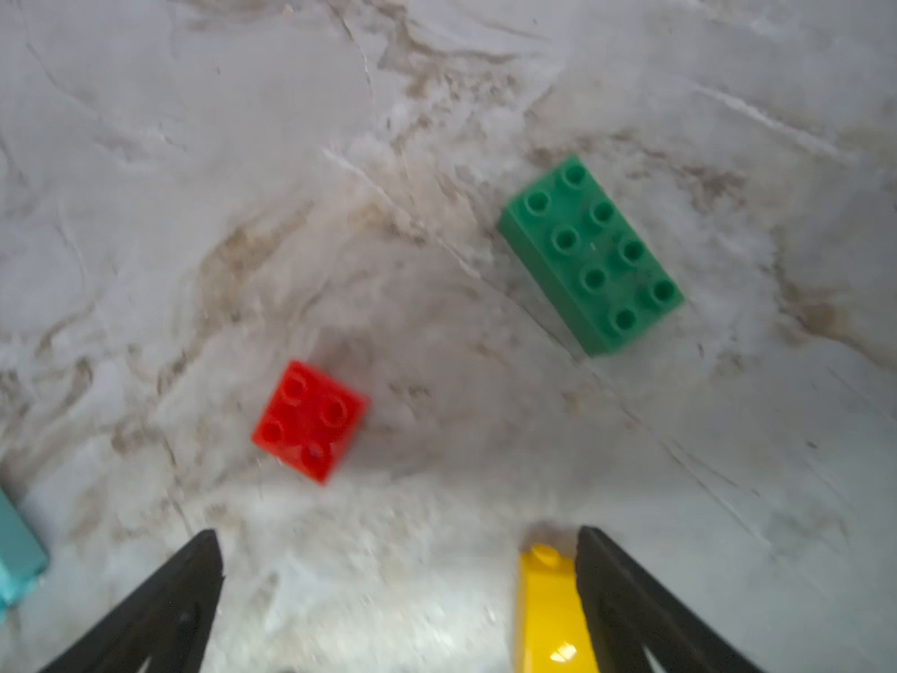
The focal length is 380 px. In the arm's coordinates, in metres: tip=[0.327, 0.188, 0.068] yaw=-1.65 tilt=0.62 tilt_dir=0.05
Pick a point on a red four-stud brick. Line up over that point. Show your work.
Red four-stud brick: pixel (310, 420)
Going straight down, the gripper lands at: (416, 494)
Error right in the picture ≈ -0.036 m
Error up in the picture ≈ 0.028 m
Picture right, in the arm's axes = (cos(yaw), sin(yaw)) = (cos(-1.65), sin(-1.65)) = (-0.079, -0.997)
Picture up, in the arm's axes = (-sin(yaw), cos(yaw)) = (0.997, -0.079)
Move = error right × picture right + error up × picture up = -0.036 × (-0.079, -0.997) + 0.028 × (0.997, -0.079) = (0.031, 0.034) m
New position = tip + move = (0.327, 0.188) + (0.031, 0.034) = (0.358, 0.222) m
Length of the move = √(0.031² + 0.034²) = 0.046 m
Already lined up (within 0.02 m)? 0.046 ≥ 0.02, so no
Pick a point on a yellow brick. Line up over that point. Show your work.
Yellow brick: pixel (549, 607)
Going straight down, the gripper lands at: (416, 494)
Error right in the picture ≈ 0.045 m
Error up in the picture ≈ -0.029 m
Picture right, in the arm's axes = (cos(yaw), sin(yaw)) = (cos(-1.65), sin(-1.65)) = (-0.079, -0.997)
Picture up, in the arm's axes = (-sin(yaw), cos(yaw)) = (0.997, -0.079)
Move = error right × picture right + error up × picture up = 0.045 × (-0.079, -0.997) + (-0.029) × (0.997, -0.079) = (-0.032, -0.043) m
New position = tip + move = (0.327, 0.188) + (-0.032, -0.043) = (0.295, 0.145) m
Length of the move = √((-0.032)² + (-0.043)²) = 0.054 m
Already lined up (within 0.02 m)? 0.054 ≥ 0.02, so no
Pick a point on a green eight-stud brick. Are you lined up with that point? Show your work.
Green eight-stud brick: pixel (592, 253)
Going straight down, the gripper lands at: (416, 494)
Error right in the picture ≈ 0.065 m
Error up in the picture ≈ 0.083 m
Picture right, in the arm's axes = (cos(yaw), sin(yaw)) = (cos(-1.65), sin(-1.65)) = (-0.079, -0.997)
Picture up, in the arm's axes = (-sin(yaw), cos(yaw)) = (0.997, -0.079)
Move = error right × picture right + error up × picture up = 0.065 × (-0.079, -0.997) + 0.083 × (0.997, -0.079) = (0.078, -0.071) m
New position = tip + move = (0.327, 0.188) + (0.078, -0.071) = (0.405, 0.117) m
Length of the move = √(0.078² + (-0.071)²) = 0.105 m
Lined up (within 0.02 m)? 0.105 ≥ 0.02, so no
